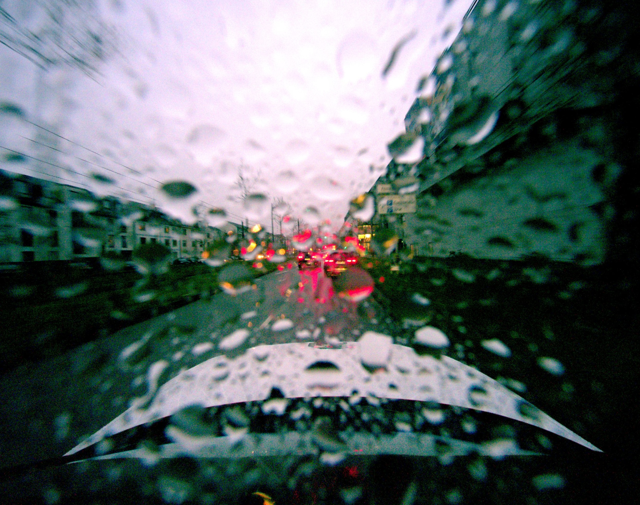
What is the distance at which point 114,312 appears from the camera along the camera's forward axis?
18.6ft

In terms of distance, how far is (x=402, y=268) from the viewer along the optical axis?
48.8 feet

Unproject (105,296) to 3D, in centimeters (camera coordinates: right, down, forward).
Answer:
(-779, 157, 851)

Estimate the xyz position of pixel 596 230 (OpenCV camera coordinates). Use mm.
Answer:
(14672, -1116, 12893)

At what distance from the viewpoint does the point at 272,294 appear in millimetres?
8646

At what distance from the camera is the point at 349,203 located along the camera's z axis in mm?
12463

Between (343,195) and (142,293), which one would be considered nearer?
(142,293)

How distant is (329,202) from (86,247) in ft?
149

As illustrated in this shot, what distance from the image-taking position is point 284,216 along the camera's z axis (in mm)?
31518

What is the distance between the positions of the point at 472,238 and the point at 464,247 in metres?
1.83

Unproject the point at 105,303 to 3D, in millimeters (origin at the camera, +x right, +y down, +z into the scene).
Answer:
(-6558, 1538, 7159)

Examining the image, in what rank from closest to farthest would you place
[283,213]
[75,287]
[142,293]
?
[142,293] < [75,287] < [283,213]

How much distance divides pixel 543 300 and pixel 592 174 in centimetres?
1322

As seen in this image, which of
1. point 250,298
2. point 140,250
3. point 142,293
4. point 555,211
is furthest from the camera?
point 140,250

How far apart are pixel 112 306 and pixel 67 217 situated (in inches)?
1706

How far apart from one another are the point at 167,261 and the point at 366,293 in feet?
127

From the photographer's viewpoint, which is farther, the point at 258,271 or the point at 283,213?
the point at 283,213

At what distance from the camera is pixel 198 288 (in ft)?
30.2

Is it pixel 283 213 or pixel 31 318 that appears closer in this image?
pixel 31 318

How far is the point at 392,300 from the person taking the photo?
21.6 ft

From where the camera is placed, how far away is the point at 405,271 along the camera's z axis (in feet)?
44.9

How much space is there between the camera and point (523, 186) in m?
17.6

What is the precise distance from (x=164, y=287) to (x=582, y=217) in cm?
2193
